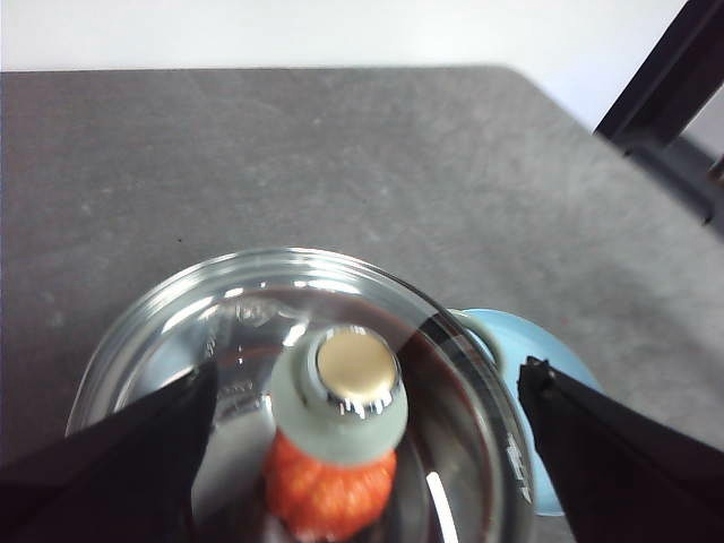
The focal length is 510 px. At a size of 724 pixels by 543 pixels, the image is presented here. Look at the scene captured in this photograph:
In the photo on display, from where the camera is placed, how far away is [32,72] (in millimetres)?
602

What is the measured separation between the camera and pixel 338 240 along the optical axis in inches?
22.73

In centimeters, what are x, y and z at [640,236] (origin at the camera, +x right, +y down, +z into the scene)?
(41.2, -5.4, 78.8)

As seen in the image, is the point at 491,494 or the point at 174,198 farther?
the point at 174,198

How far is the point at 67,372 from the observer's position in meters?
0.39

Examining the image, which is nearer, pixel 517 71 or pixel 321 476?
pixel 321 476

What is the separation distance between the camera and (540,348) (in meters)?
0.55

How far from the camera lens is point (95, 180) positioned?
0.53 metres

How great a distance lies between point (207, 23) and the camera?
665 mm

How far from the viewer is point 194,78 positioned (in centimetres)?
69.9

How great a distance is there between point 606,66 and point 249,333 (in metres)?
1.30

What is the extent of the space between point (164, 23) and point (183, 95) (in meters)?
0.09

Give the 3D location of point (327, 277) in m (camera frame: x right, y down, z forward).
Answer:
(-0.030, 0.004, 0.358)

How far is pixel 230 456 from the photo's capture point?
34.2 centimetres

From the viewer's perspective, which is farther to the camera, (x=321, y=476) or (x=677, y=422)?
(x=677, y=422)

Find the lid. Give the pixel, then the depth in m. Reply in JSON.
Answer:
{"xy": [300, 396], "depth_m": 0.252}

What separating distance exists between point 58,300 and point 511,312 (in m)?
0.45

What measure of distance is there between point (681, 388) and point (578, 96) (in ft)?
3.19
